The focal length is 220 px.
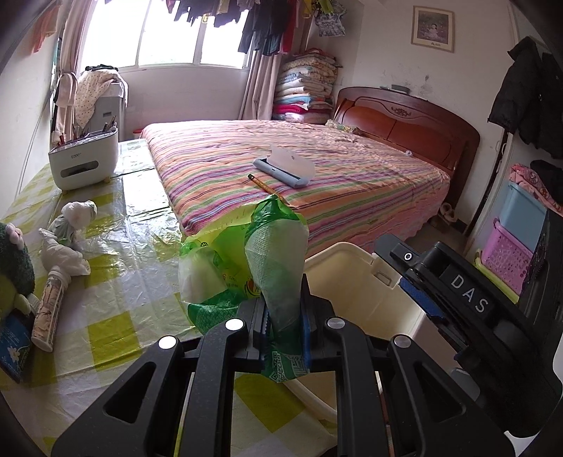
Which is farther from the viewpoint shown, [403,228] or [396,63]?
[396,63]

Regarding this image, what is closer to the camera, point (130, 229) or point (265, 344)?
point (265, 344)

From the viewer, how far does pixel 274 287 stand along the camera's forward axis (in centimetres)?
8.7

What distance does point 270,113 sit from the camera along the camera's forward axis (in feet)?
8.33

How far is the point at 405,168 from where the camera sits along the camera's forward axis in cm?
103.3

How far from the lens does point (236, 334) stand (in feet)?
0.23

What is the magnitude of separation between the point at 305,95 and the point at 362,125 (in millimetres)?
783

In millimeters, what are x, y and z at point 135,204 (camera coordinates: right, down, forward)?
(-277, -49, 338)

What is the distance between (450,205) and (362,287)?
1852mm

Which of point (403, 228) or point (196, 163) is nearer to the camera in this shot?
point (196, 163)

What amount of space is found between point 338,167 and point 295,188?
0.941 feet

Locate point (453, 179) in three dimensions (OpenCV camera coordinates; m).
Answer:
(1.531, -0.464, 1.462)

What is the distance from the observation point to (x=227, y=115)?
256.4 centimetres

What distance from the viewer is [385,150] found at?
153.3cm

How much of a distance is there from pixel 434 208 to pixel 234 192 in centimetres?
154.4

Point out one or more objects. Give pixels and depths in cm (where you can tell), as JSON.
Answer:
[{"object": "patterned tube", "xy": [48, 313]}, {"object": "green plastic bag", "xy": [276, 246], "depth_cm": 8.7}, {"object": "plush toy", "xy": [14, 267]}, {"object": "pencil", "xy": [267, 188], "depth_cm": 43.8}, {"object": "cream trash bin", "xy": [338, 248], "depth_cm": 31.7}, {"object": "striped bed", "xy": [317, 158]}]

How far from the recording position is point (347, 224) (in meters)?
0.54

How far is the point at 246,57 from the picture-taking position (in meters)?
2.21
